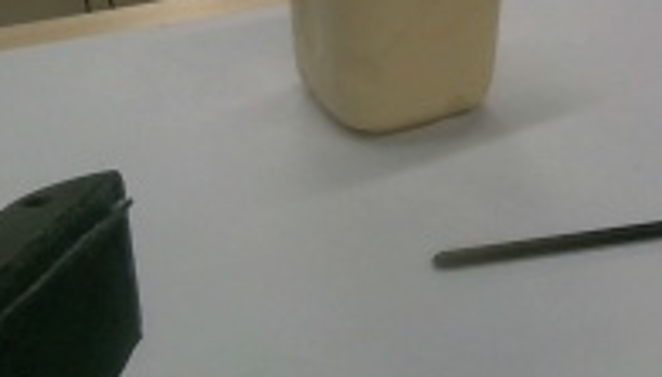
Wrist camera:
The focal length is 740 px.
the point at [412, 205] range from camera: 29.5 centimetres
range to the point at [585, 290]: 25.0 centimetres
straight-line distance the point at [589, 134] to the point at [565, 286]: 10.8 centimetres
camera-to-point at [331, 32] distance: 31.3 centimetres
